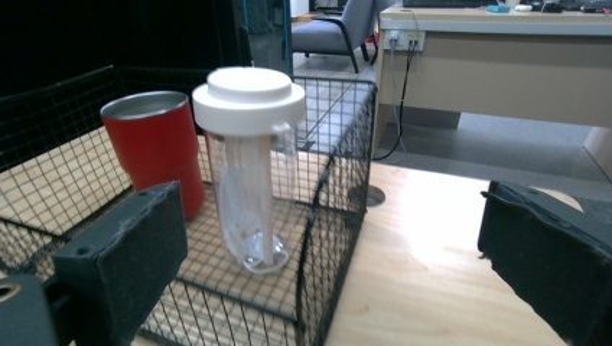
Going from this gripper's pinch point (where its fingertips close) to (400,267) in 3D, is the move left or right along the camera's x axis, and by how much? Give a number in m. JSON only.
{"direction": "right", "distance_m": 0.087}

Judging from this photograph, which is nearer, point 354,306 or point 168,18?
point 354,306

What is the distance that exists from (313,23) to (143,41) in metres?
2.371

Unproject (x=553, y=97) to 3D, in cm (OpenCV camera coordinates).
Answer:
(105.5, -32.5, 131.7)

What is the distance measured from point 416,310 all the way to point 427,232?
0.104 metres

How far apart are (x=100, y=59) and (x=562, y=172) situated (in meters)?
2.179

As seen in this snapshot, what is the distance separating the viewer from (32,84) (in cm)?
92.1

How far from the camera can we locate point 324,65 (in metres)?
3.566

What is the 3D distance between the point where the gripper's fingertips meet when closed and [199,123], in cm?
15.1

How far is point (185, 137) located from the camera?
0.320 m

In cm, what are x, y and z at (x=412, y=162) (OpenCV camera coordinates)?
(60.1, -6.5, 175.1)

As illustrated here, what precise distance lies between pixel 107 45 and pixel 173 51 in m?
0.281

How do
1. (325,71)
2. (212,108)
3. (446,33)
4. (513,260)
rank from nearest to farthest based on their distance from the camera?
(513,260), (212,108), (446,33), (325,71)

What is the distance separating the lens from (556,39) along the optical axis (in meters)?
1.208

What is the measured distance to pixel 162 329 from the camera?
26.2 centimetres

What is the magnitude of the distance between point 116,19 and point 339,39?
2487 millimetres

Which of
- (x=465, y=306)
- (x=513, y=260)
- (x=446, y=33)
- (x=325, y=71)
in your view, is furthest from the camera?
(x=325, y=71)

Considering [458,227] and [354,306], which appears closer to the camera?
[354,306]

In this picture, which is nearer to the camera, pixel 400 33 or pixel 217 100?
pixel 217 100

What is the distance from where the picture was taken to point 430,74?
1.444 metres

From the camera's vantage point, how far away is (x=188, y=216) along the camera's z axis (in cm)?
36.2

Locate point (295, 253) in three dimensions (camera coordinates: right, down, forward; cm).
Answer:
(-1.0, 8.4, 33.2)

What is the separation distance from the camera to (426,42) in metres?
1.376

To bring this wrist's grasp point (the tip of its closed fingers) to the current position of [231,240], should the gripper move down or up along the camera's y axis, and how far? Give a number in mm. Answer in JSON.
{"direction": "down", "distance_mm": 51}

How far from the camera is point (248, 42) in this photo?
145.2 cm

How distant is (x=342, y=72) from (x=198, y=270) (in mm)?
3251

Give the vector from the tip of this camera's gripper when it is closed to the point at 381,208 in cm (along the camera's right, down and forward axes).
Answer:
(8.7, 3.5, 27.7)
